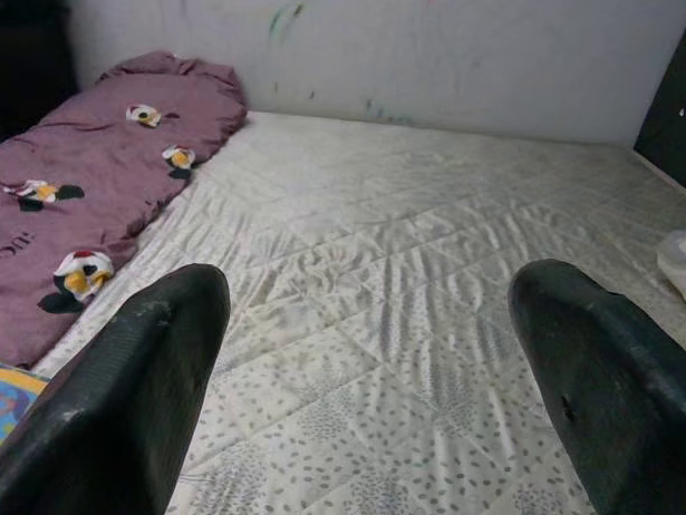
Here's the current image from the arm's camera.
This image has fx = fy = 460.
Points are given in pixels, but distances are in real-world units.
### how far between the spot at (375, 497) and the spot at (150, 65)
54.2 in

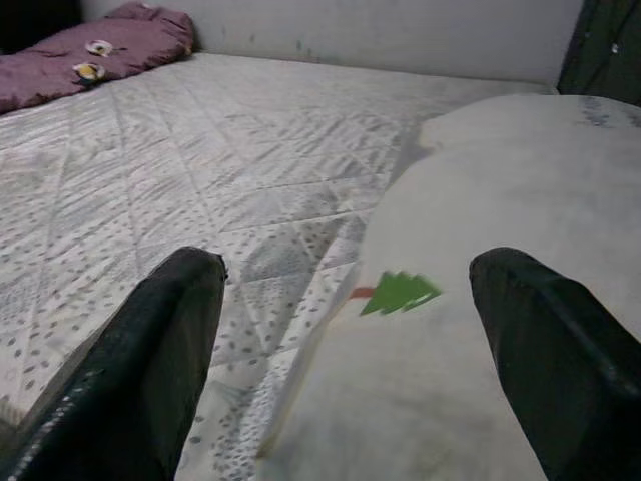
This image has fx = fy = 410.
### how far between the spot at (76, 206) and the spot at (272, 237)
11.3 in

